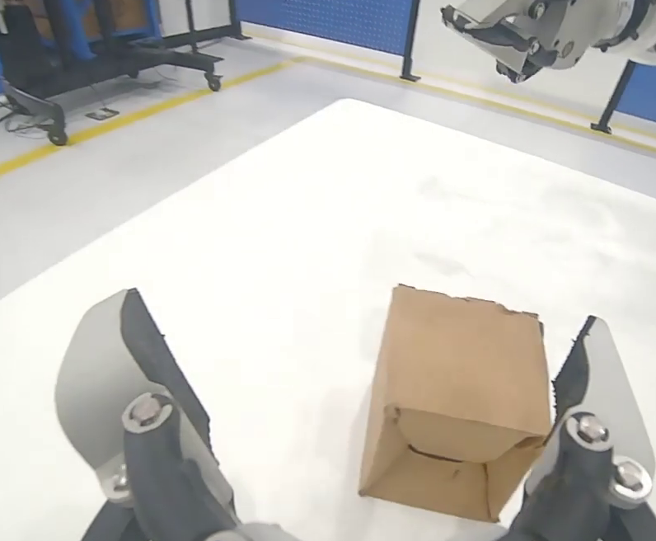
Question: The spot at column 287, row 98 — depth? Report lengths in feet.
Answer: 8.0 ft

Question: For my depth test, please say which of the spot at column 138, row 162 and the spot at column 119, row 57 is the farther object.
Answer: The spot at column 119, row 57

Question: Give me the depth of the spot at column 568, row 108. Report lengths in feet.
Answer: 8.5 ft

Question: Given the spot at column 128, row 177 and the spot at column 534, row 420, return the one farther from the camera.
Answer: The spot at column 128, row 177

Question: Estimate the real-world distance between the spot at column 119, row 57 and the spot at column 128, row 177. Report lengths in feet.
Answer: 3.5 ft

Question: distance the spot at column 534, row 420 and the spot at column 568, row 108
Report lengths in feet.
Answer: 10.3 ft

